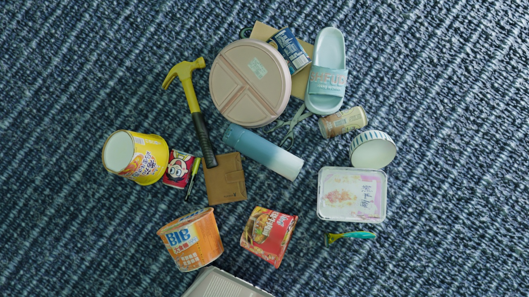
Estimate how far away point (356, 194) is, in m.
0.947
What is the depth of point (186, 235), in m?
0.889
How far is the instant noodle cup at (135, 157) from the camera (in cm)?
95.1
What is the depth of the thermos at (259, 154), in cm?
98.6
